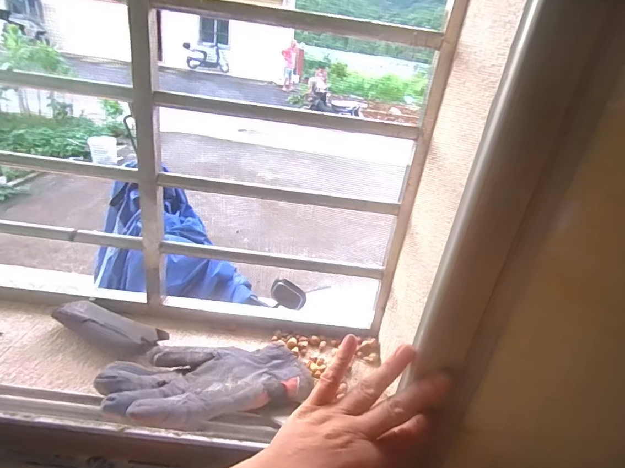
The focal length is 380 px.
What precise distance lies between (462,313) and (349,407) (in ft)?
0.374

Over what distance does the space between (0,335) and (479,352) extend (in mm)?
689

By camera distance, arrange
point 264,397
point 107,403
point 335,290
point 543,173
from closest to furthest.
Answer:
point 543,173 → point 107,403 → point 264,397 → point 335,290

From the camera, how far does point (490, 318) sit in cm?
29.9

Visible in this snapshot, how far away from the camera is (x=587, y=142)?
0.242 metres

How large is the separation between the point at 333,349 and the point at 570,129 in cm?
50.7

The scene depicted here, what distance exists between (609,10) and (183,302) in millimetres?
682

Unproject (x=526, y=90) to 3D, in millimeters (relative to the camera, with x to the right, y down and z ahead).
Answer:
(124, -83, 223)

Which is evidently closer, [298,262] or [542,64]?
[542,64]

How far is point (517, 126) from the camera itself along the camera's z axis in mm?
231

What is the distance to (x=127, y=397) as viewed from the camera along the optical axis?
1.383ft

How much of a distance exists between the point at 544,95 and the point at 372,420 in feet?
0.814

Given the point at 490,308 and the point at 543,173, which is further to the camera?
the point at 490,308

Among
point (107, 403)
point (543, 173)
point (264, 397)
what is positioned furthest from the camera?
point (264, 397)

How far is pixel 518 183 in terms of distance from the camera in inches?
9.70

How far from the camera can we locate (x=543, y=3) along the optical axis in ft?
0.674

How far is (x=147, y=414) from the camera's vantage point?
0.398 m

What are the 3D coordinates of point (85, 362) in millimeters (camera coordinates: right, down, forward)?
(-330, 186, 559)

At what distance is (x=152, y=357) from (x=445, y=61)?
54.3cm

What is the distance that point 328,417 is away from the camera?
29.6cm

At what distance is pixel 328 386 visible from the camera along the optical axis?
1.021 feet

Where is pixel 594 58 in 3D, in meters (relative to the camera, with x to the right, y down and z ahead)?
(0.157, -0.098, 0.214)
